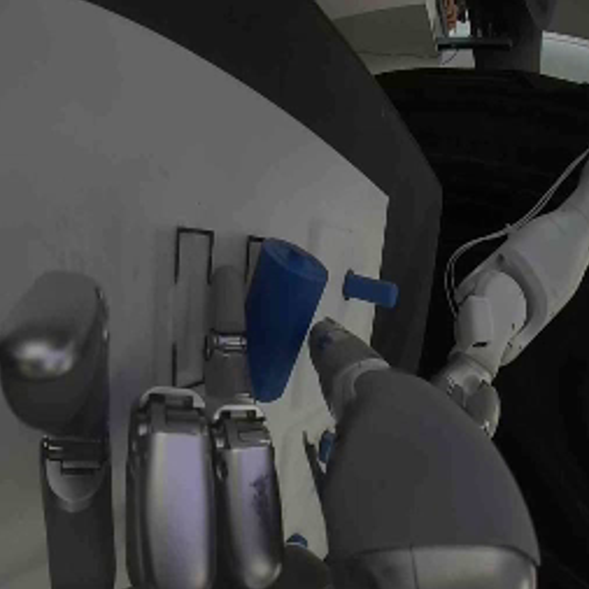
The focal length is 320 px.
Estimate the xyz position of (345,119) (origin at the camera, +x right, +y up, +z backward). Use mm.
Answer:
(42, 116, -247)

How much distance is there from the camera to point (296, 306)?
14.1 centimetres

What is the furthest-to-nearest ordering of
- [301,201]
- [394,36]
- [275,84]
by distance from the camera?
1. [394,36]
2. [301,201]
3. [275,84]

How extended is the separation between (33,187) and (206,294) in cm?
7.7

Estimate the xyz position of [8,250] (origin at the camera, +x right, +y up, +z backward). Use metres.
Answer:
(-0.089, 0.016, -0.074)

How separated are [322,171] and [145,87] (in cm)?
13.7

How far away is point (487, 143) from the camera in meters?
1.196

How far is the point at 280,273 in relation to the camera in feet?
0.451

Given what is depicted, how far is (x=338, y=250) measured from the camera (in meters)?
0.252

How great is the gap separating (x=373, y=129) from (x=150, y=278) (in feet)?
0.848

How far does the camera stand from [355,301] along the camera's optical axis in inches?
11.29

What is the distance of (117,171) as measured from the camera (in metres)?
0.104

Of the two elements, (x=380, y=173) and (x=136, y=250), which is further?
(x=380, y=173)

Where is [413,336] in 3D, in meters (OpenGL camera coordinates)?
(0.220, -0.057, -0.556)

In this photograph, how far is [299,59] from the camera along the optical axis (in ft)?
0.621

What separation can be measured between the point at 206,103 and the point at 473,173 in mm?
1392

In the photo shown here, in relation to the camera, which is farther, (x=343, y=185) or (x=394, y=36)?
(x=394, y=36)

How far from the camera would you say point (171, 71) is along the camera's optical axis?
11.8 centimetres

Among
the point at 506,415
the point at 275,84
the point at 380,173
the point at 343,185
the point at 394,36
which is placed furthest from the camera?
the point at 394,36

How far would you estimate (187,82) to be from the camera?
0.125m

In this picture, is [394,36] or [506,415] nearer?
[506,415]

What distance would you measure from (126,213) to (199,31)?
0.077 m

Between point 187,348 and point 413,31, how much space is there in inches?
60.34
